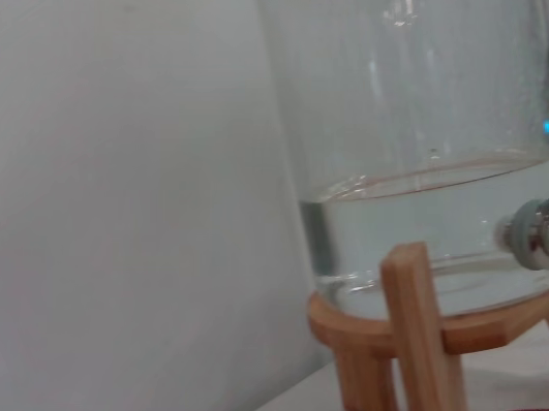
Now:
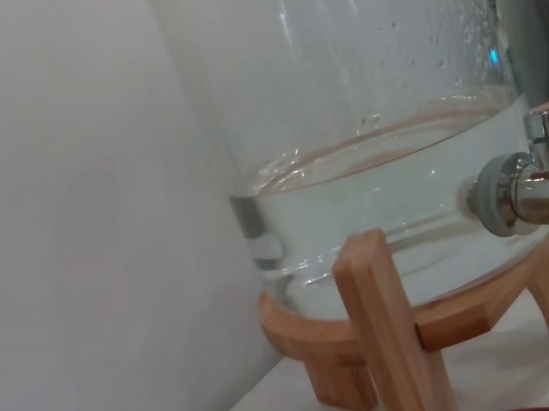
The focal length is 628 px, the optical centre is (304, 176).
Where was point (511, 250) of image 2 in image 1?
[537, 285]
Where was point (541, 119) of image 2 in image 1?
out of view
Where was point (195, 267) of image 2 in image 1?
[254, 271]
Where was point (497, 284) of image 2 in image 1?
[520, 310]
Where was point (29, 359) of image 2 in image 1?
[106, 318]
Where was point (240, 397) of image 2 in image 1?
[274, 397]
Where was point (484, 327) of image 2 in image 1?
[501, 342]
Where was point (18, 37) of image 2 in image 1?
[146, 48]
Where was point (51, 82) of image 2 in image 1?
[165, 89]
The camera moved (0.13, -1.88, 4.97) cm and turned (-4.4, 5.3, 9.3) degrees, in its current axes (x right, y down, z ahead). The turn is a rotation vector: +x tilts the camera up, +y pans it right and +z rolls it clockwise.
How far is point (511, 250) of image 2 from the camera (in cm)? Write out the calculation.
Same point in image 1: (537, 285)
Lens distortion: small
With the camera's turn undone = (537, 285) rotated by (4.4, -5.3, -9.3) degrees = (482, 201)
Shift in y = 201 - 250 = -49 px
Pixels from centre = 201 - 176 = 25 px
Depth = (focal length * move down - pixels from centre * move ahead) / shift = (628 * (-1.88) - 25 * 4.97) / (-49) = (-1180.64 - 124.25) / (-49) = -1304.89 / (-49) = 26.6 cm
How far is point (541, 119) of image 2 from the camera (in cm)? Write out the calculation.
Same point in image 1: out of view, so can't triangulate
Depth ≈ 22.8 cm
